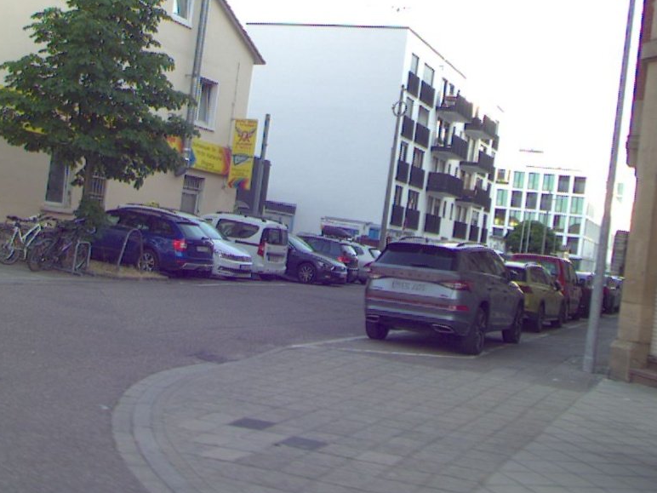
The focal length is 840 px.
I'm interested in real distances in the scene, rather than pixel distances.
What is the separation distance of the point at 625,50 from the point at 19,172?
16.9m

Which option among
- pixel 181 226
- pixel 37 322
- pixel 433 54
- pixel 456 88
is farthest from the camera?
pixel 456 88

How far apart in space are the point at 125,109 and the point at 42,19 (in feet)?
10.7

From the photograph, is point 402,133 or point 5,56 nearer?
point 5,56

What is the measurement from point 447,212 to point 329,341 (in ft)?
182

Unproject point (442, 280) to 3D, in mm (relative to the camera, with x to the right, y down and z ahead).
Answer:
(1662, 475, 12483)

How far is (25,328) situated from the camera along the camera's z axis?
9959 mm

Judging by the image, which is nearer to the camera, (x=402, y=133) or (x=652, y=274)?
(x=652, y=274)

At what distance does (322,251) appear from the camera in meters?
29.1

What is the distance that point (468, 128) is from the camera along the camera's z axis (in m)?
69.5

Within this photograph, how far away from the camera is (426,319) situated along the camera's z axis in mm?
12479

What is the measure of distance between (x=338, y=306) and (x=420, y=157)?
42.9 m

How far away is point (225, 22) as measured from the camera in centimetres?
3107

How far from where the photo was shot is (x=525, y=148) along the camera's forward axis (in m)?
45.2

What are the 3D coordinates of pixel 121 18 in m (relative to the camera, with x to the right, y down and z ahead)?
(-4.81, -5.07, 18.93)

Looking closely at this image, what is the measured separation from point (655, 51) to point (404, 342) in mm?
5731

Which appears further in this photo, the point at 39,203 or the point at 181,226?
the point at 39,203

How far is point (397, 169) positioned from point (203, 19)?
1120 inches

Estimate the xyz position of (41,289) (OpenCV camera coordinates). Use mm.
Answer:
(-5060, 720, 14515)

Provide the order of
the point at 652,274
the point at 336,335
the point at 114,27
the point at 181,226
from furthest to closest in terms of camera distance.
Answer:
the point at 181,226, the point at 114,27, the point at 336,335, the point at 652,274

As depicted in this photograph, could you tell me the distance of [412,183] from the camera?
59026mm

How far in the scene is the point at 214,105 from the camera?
102 feet

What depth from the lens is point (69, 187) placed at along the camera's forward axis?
25.1m
